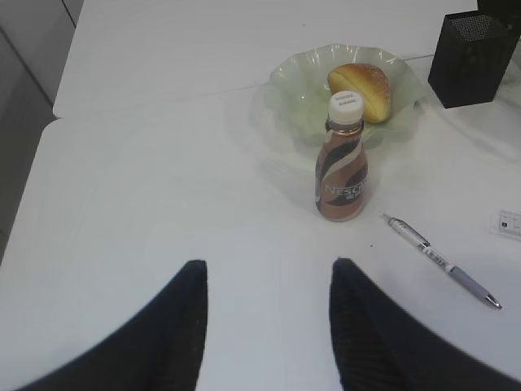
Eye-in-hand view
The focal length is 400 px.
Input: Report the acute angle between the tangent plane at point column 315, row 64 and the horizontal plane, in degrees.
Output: 46°
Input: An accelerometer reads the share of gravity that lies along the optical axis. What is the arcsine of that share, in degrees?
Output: 51°
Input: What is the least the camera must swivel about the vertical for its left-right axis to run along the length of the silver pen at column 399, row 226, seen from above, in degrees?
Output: 54°
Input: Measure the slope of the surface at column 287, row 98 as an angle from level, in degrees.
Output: 49°
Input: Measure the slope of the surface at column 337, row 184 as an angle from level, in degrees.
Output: 82°
